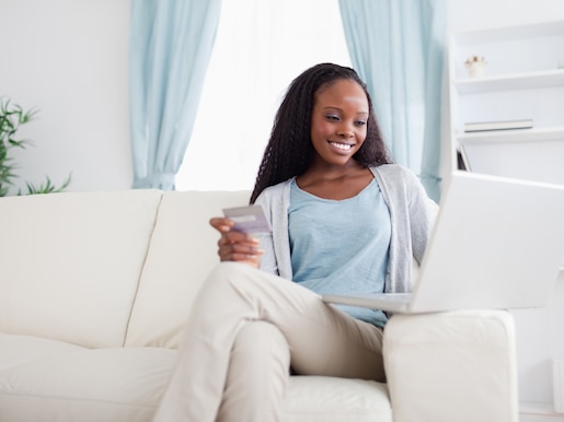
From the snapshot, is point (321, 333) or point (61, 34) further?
point (61, 34)

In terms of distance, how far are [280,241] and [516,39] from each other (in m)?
1.99

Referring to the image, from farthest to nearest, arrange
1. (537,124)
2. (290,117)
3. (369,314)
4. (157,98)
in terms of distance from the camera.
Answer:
(157,98), (537,124), (290,117), (369,314)

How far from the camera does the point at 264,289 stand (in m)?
1.18

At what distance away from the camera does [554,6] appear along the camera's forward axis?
3004 mm

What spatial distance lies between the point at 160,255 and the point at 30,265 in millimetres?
476

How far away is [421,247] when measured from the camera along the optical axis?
5.50 ft

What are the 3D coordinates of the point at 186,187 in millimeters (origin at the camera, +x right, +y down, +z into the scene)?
(-546, -135, 3616)

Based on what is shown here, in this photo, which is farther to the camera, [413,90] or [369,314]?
[413,90]

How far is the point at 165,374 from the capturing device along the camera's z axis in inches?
58.0

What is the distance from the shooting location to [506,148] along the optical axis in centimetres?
304

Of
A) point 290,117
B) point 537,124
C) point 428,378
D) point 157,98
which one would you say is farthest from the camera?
point 157,98

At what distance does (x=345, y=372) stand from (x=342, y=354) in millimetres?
50

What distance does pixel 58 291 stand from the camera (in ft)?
6.69

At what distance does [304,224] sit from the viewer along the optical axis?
169 centimetres

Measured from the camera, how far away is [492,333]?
112cm

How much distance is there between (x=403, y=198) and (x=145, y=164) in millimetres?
2221

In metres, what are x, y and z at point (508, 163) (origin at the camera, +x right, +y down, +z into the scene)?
(1.10, -0.23, 3.03)

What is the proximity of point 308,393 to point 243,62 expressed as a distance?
270 centimetres

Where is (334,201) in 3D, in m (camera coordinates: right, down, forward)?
(0.14, -0.03, 1.71)

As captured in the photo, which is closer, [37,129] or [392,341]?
[392,341]

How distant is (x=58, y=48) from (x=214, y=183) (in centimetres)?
138

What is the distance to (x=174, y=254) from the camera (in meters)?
1.96
